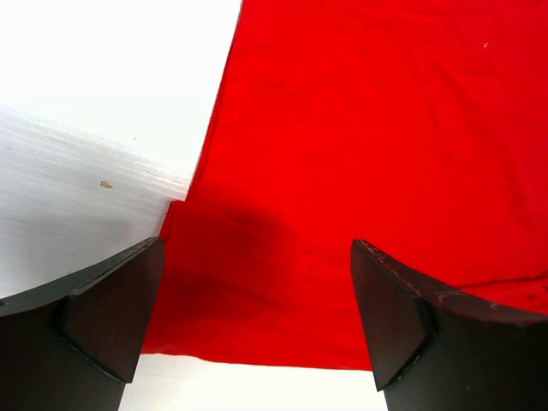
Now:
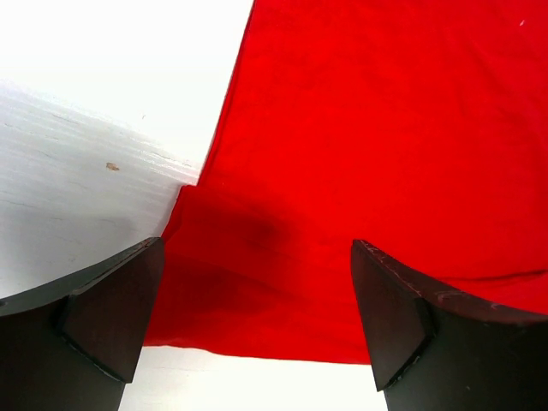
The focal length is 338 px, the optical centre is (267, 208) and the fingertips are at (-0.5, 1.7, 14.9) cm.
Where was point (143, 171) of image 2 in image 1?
[135, 188]
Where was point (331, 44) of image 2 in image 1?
[309, 66]
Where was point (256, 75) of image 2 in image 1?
[239, 96]
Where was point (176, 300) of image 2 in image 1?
[168, 309]
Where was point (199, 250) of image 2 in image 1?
[189, 261]
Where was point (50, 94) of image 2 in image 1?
[48, 120]
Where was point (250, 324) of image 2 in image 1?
[240, 332]
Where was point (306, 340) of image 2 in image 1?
[296, 347]
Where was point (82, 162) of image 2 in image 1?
[78, 181]
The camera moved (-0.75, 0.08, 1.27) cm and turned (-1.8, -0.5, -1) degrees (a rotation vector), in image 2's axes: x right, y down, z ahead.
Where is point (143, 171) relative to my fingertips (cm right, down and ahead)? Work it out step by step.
In image 1: (135, 188)
Lens distortion: small
Corrected for the turn = (135, 188) rotated by (1.8, 0.5, 1) degrees = (139, 175)
Disparity in x = 139 - 143 = -4 px, too small to triangulate
Depth by eye: about 17.4 cm
Right of the camera = (x - centre x) * depth / focal length = (143 - 267) * 17.4 / 338 = -6.4 cm
Down from the camera = (y - centre y) * depth / focal length = (171 - 208) * 17.4 / 338 = -1.9 cm
Offset = (right, down, depth) - fingertips = (-6.4, -1.9, 17.4) - (-0.5, 1.7, 14.9) = (-5.9, -3.6, 2.5) cm
Would closing now pinch that exact spot? no
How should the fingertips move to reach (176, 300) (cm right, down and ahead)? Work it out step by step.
In image 1: (168, 309)
Lens distortion: small
Corrected for the turn = (168, 309) rotated by (1.8, 0.5, 1) degrees = (170, 296)
Disparity in x = 170 - 176 = -6 px, too small to triangulate
Depth by eye: about 20.2 cm
Right of the camera = (x - centre x) * depth / focal length = (176 - 267) * 20.2 / 338 = -5.4 cm
Down from the camera = (y - centre y) * depth / focal length = (300 - 208) * 20.2 / 338 = 5.5 cm
Offset = (right, down, depth) - fingertips = (-5.4, 5.5, 20.2) - (-0.5, 1.7, 14.9) = (-4.9, 3.8, 5.3) cm
Would closing now pinch that exact spot? no
